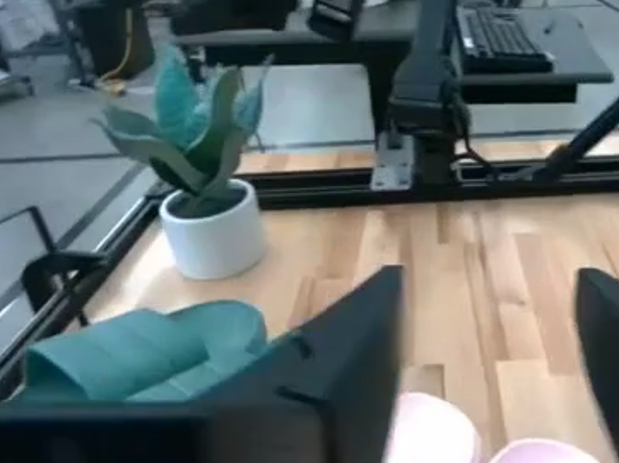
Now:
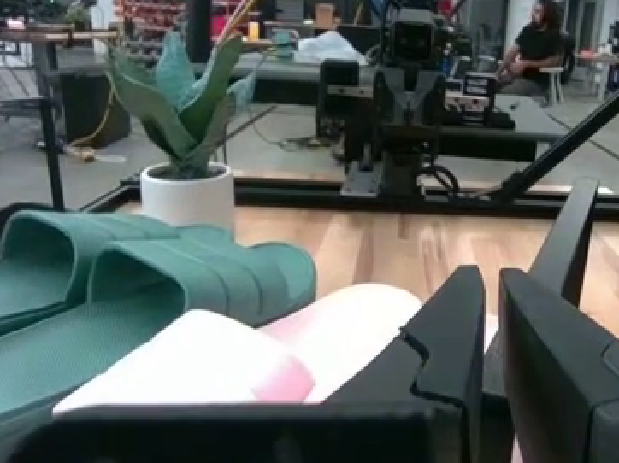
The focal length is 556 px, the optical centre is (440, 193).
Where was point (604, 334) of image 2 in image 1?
on the gripper
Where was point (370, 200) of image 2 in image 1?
[403, 193]
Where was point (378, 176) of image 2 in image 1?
[410, 160]
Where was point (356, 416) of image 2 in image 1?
on the gripper
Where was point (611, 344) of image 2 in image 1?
on the gripper
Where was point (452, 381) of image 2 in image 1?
on the gripper
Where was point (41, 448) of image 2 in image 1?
on the gripper
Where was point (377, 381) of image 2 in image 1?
on the gripper
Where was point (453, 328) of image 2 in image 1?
on the gripper
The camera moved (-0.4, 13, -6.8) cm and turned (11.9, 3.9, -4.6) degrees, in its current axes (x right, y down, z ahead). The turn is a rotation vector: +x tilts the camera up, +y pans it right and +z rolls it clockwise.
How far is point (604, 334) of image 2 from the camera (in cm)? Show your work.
Same point in image 1: it moves with the camera, so can't triangulate
Estimated depth ≈ 7.5 cm
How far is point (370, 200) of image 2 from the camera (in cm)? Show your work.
Same point in image 1: (403, 193)
Lens distortion: small
Without the rotation = (403, 193) rotated by (-11.9, -3.9, 4.6) degrees = (359, 306)
Parallax in y = 306 − 200 = 106 px
Pixels from centre = 306 − 193 = 113 px
Depth = (focal length × move down − pixels from centre × move ahead) / parallax = (556 × 13 − 113 × (-6.8)) / 106 = (7228 − (-768.4)) / 106 = 7996.4 / 106 = 75.4 cm
